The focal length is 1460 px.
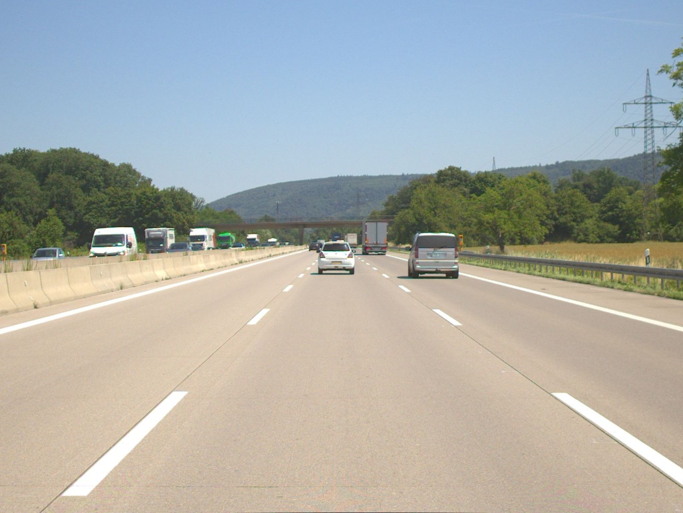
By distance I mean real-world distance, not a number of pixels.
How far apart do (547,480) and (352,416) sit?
356 centimetres

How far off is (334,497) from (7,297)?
71.7 ft

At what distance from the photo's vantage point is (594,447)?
10.7 metres

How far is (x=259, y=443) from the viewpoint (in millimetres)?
10998

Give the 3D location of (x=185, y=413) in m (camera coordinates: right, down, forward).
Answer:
(-1.37, 1.36, 12.84)

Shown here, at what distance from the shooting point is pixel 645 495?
885 cm

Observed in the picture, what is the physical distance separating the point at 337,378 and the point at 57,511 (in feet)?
26.2

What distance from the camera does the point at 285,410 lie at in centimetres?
1306

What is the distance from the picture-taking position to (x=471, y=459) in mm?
10189

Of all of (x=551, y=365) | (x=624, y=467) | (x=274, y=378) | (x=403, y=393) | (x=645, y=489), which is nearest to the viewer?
(x=645, y=489)

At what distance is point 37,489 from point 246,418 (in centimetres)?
369

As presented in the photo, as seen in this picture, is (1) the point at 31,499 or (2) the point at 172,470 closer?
(1) the point at 31,499

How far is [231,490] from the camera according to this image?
349 inches

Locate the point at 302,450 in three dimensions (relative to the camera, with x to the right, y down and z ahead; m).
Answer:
(-0.28, 1.40, 10.61)

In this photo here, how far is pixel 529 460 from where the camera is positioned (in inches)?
400

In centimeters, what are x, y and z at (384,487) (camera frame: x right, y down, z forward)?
(27, 142, 909)

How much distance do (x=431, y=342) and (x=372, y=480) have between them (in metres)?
12.5

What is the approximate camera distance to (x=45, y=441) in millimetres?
11053

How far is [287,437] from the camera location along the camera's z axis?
37.5 ft

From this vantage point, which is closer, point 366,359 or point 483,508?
point 483,508

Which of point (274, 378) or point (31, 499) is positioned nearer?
point (31, 499)

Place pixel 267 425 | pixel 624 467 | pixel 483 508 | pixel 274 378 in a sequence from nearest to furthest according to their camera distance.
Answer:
1. pixel 483 508
2. pixel 624 467
3. pixel 267 425
4. pixel 274 378

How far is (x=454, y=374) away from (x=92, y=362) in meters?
4.60
